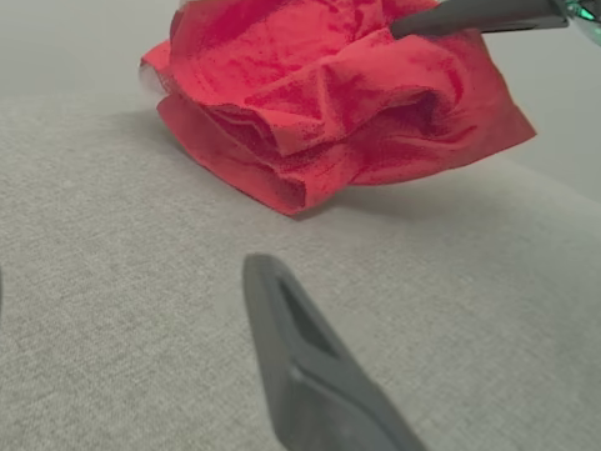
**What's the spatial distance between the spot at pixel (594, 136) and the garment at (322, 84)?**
Close to 73.8 cm.

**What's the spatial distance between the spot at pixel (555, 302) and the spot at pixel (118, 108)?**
Close to 25.5 cm.

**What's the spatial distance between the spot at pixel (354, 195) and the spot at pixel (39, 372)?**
Close to 22.0 cm.

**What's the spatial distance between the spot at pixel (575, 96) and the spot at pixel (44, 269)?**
Close to 89.3 cm.

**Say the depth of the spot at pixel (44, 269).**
Maybe 20.2 cm.

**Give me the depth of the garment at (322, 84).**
It's about 31.6 cm away.

